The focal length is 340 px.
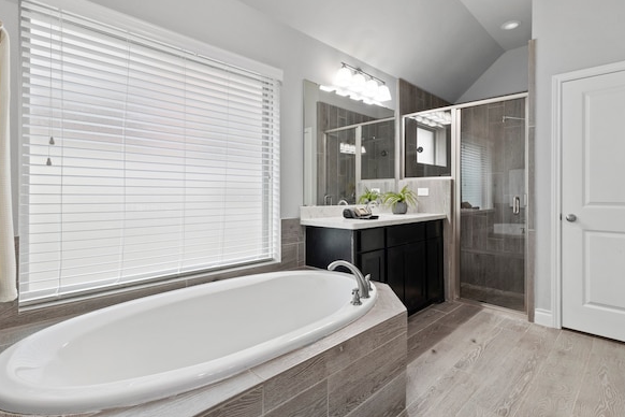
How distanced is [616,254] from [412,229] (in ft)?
4.47

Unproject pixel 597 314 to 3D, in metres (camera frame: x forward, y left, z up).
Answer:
(2.40, -2.02, -0.75)

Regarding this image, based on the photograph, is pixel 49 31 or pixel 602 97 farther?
pixel 602 97

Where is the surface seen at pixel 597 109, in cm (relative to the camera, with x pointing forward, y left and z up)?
(234, -200, 70)

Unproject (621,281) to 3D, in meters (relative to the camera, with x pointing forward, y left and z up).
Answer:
(2.31, -2.12, -0.50)

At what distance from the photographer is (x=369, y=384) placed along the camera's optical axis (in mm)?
1373

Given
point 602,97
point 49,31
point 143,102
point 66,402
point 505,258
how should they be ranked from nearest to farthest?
1. point 66,402
2. point 49,31
3. point 143,102
4. point 602,97
5. point 505,258

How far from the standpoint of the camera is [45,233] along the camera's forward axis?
1573mm

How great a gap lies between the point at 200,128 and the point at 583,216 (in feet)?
8.94

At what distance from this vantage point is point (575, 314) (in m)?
2.49

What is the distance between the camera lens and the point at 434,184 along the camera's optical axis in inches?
129

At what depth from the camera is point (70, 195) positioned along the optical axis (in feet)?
5.33

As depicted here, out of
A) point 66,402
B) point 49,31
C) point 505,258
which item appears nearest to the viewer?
point 66,402

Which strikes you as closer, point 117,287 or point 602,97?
point 117,287

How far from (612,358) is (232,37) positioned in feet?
10.3

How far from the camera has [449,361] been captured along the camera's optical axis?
2.06m

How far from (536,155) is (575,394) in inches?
66.0

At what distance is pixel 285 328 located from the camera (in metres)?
2.01

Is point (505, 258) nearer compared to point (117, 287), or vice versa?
point (117, 287)

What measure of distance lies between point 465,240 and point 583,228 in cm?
94

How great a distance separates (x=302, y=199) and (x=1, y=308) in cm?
179

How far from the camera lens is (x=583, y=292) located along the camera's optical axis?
2.46 meters

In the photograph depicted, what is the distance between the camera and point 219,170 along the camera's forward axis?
7.18 feet
